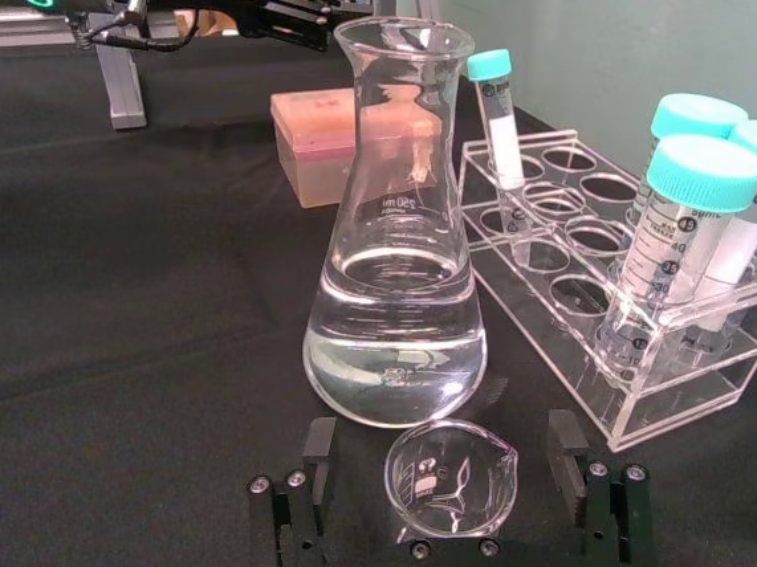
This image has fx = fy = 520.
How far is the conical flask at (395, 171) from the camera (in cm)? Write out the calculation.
True size ≈ 15.8 cm
Edge pixels: (395, 17), (395, 427)
Size in the image = 427 − 17 = 410 px
Distance = focal length × true size ÷ size in the image = 520 × 15.8 ÷ 410 = 20.0 cm
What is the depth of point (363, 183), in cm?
18.7
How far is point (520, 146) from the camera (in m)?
0.30
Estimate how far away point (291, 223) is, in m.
0.35
